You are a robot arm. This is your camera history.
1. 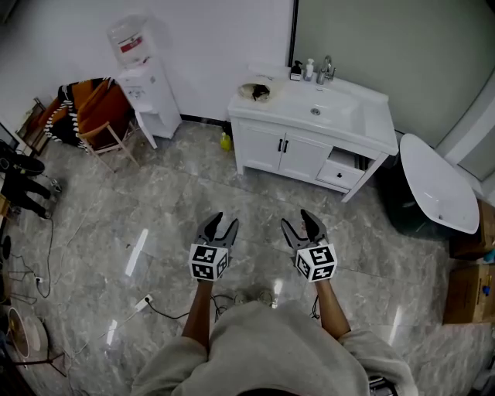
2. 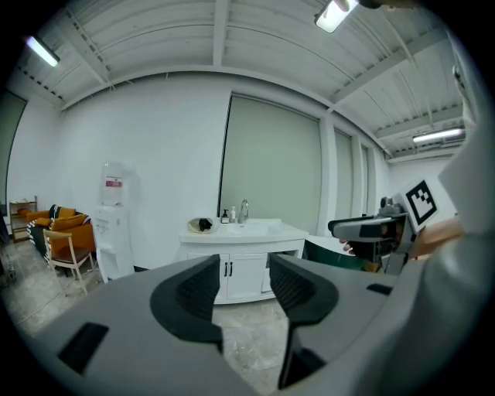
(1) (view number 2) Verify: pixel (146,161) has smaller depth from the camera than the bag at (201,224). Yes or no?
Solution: no
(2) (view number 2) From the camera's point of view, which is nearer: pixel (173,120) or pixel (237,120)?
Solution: pixel (173,120)
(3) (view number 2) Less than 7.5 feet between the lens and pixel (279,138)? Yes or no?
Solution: yes
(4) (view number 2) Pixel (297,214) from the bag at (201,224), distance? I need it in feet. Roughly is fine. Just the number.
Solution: 4
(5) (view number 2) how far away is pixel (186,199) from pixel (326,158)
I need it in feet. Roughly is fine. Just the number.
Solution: 7
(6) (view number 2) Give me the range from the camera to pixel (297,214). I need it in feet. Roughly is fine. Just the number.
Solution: 5
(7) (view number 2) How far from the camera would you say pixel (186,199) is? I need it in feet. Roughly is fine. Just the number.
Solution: 4
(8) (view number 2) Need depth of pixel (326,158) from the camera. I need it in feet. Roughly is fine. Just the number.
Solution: 5
